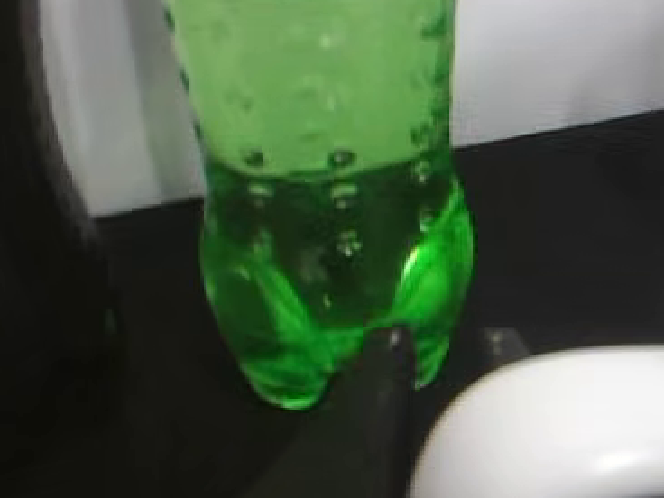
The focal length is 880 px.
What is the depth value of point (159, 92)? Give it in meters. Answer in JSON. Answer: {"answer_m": 0.273}
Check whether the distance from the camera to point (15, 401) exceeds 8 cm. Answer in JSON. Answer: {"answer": true}
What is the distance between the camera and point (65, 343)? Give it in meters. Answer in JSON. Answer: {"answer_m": 0.191}
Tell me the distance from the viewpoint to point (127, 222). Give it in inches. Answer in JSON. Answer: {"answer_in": 11.1}
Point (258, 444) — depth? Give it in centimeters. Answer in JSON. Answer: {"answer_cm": 19.1}
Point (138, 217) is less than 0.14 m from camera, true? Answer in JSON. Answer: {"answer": false}
